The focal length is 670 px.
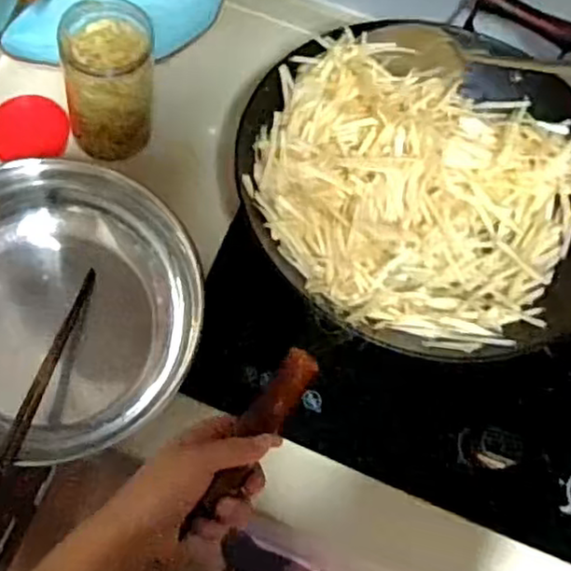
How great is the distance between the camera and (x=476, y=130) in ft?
2.315

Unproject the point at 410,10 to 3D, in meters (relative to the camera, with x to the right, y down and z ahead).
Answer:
(0.163, -0.385, 0.965)

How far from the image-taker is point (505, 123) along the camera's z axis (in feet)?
2.315

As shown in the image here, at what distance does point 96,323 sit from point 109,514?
0.306m

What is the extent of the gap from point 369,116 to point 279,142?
0.102m

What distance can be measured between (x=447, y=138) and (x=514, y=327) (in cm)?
19.4

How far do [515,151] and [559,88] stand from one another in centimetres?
7.5

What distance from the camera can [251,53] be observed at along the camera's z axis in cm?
90.7

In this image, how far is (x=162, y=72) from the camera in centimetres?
89.5

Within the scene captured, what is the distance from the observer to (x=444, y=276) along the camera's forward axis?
68.4 cm

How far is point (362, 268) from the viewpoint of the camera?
25.32 inches

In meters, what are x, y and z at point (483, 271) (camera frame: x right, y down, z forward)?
(0.179, -0.016, 0.686)

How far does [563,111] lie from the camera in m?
0.712

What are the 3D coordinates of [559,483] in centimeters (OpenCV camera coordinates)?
(24.9, 18.6, 70.7)

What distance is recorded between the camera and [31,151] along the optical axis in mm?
751

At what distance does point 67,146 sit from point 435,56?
1.354 feet

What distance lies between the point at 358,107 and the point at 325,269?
17.9 cm

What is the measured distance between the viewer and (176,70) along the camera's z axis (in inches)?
35.37
